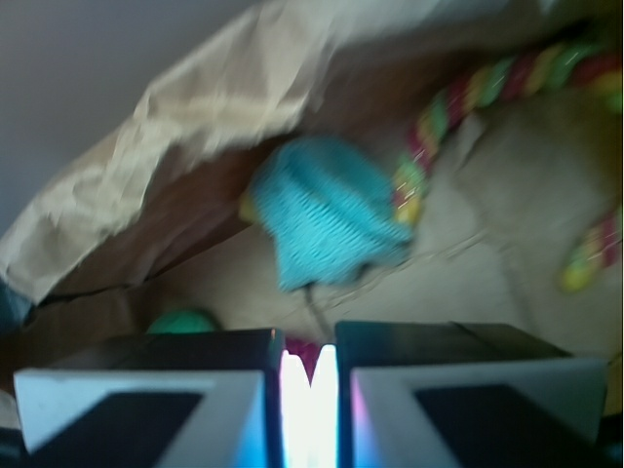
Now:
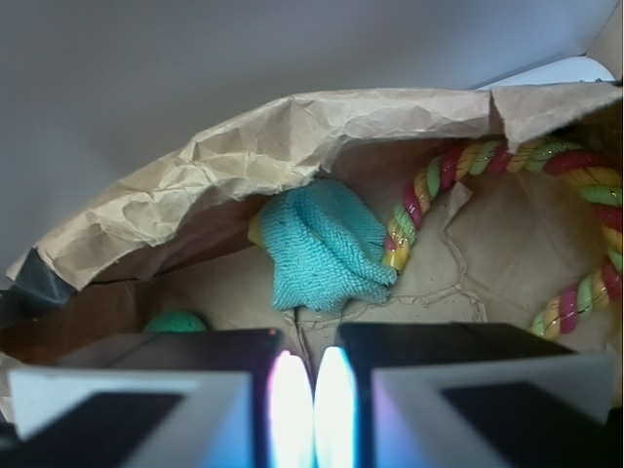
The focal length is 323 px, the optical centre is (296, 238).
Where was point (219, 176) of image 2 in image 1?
[183, 129]
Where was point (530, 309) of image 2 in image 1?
[563, 247]
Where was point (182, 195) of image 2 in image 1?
[141, 159]
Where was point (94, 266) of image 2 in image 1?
[53, 272]
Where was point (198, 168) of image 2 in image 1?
[157, 123]
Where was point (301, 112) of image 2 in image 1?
[273, 27]
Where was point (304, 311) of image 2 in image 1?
[317, 288]
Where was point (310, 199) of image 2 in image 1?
[305, 157]
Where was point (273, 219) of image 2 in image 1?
[266, 188]
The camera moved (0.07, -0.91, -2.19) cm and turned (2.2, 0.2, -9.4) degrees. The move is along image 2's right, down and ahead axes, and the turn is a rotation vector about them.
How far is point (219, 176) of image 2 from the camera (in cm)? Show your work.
In image 1: (183, 129)
Lens distortion: small
With the camera's turn undone = (183, 129) rotated by (-2.2, -0.2, 9.4) degrees = (201, 126)
Parallax in y = 126 - 176 = -50 px
Pixels from centre = 126 - 238 = -112 px
Depth = (focal length · move down - pixels from centre · move ahead) / parallax = (323 · (-0.91) - (-112) · (-2.19)) / (-50) = (-293.93 - 245.28) / (-50) = -539.21 / (-50) = 10.8 cm
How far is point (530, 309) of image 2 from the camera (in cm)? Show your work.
In image 1: (563, 247)
Lens distortion: too large to triangulate
Depth ≈ 17.6 cm
